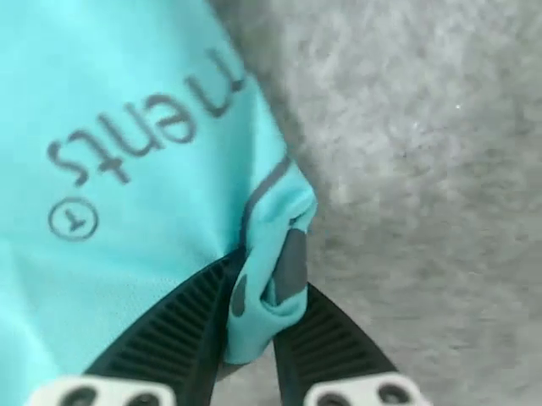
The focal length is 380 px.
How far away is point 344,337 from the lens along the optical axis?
0.305 feet

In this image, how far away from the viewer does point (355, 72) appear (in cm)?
10.3

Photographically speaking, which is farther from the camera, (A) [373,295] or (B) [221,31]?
(A) [373,295]

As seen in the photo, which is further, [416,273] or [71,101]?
[416,273]

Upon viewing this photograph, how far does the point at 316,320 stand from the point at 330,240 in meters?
0.03

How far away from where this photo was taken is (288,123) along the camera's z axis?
0.11 metres

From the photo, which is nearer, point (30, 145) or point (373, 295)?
point (30, 145)

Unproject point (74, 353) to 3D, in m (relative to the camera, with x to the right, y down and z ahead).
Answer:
(-0.075, 0.055, 0.141)

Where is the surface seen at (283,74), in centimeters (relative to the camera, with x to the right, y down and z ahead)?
(0.1, -3.5, 10.4)

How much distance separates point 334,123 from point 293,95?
0.57 inches

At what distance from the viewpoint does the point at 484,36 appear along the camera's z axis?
99mm

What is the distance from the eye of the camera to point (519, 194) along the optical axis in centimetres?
11.9

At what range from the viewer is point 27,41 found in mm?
95

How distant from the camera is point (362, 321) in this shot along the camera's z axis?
0.14 m

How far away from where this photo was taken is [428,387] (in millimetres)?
156

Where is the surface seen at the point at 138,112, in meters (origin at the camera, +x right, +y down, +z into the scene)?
(-0.038, -0.025, 0.103)

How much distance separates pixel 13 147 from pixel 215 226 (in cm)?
6.0

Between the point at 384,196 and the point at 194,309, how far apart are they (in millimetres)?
66

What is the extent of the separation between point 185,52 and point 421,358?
0.14m

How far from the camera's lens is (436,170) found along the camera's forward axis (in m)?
0.12

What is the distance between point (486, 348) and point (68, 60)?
169mm
